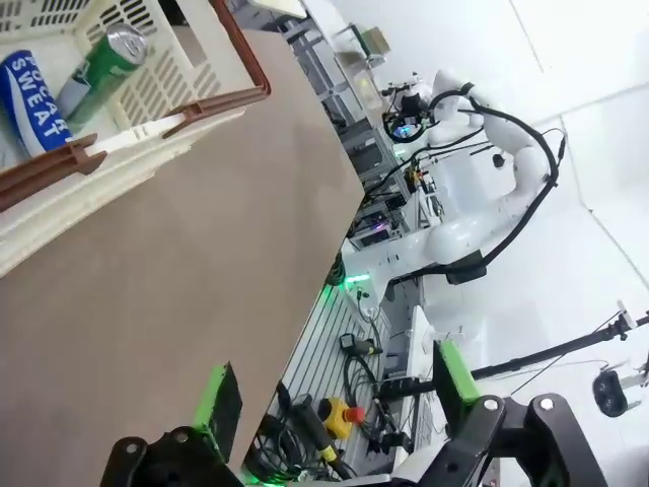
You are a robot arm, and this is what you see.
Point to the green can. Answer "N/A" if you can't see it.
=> <100, 77>
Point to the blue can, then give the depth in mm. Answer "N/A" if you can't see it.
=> <32, 102>, 257 millimeters
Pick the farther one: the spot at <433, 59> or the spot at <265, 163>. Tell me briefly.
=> That's the spot at <433, 59>.
